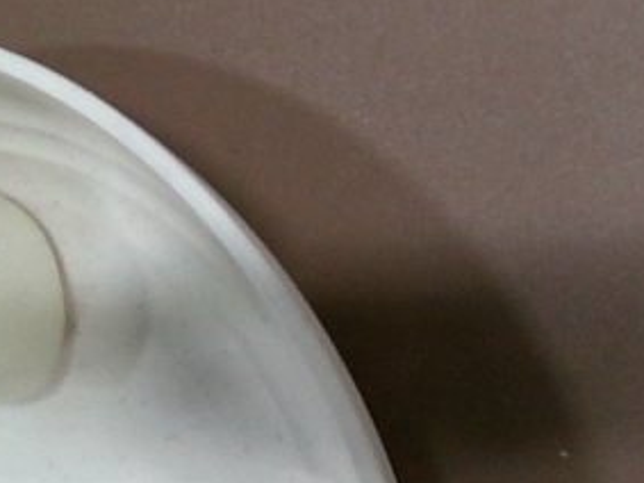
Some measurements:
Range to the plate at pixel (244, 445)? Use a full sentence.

The distance between the lens and the plate at pixel (244, 445) is 0.153 m.

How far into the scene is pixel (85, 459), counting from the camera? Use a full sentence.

Pixel (85, 459) lies at roughly 0.169 m from the camera.

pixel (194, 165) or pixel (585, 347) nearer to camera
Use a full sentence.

Depth-wise, of pixel (194, 165) and pixel (585, 347), the nearer is pixel (585, 347).

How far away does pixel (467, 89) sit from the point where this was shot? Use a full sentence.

The depth of pixel (467, 89) is 0.133 m.

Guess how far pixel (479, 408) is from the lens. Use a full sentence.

From the lens, pixel (479, 408) is about 0.138 m away.

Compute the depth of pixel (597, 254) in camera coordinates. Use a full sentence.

The distance between the lens and pixel (597, 254) is 0.127 m.

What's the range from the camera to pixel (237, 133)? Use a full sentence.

In this image, the depth of pixel (237, 133) is roughly 0.151 m.

